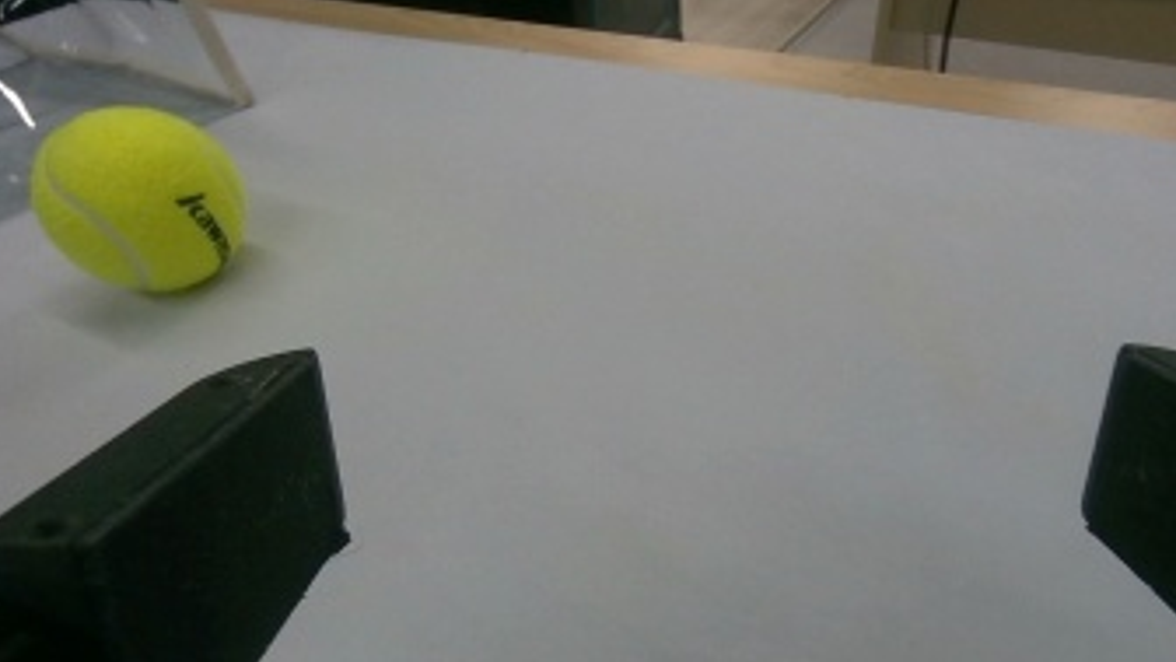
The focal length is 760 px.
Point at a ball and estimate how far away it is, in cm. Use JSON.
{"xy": [141, 197], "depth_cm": 25.8}
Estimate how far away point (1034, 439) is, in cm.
21.9
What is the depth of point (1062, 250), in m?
0.286
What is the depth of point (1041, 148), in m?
0.345
